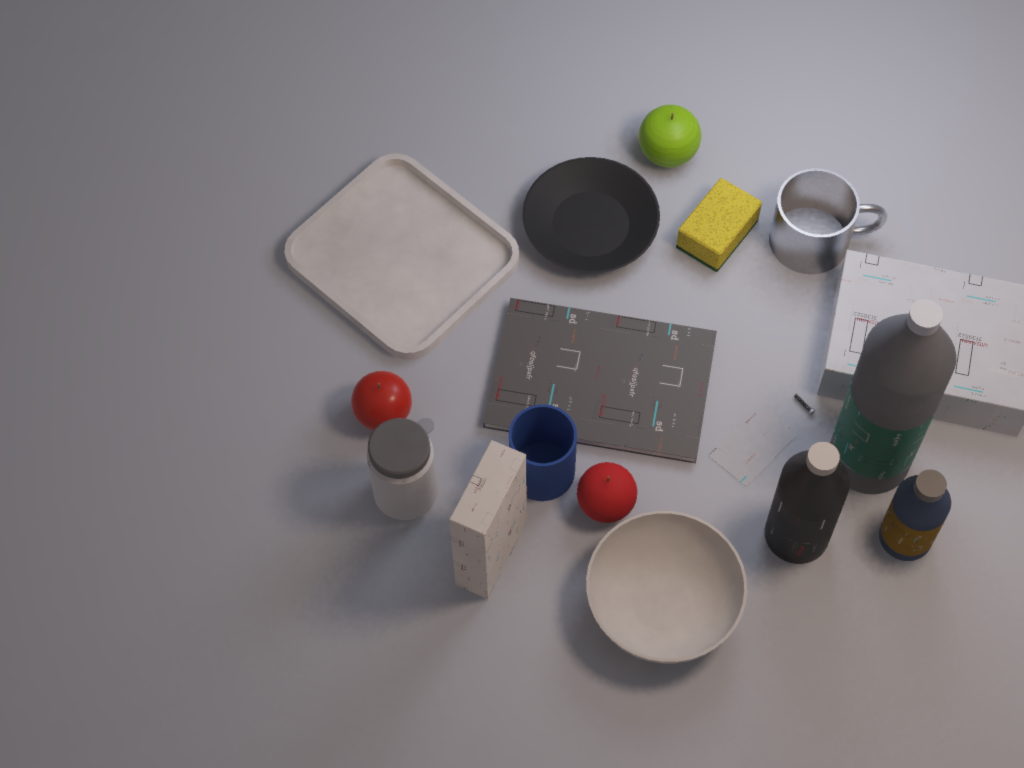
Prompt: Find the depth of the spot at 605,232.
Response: Approx. 6.7 ft.

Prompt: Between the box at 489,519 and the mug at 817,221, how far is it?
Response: Approx. 2.0 ft.

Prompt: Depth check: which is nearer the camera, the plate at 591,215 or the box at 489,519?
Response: The box.

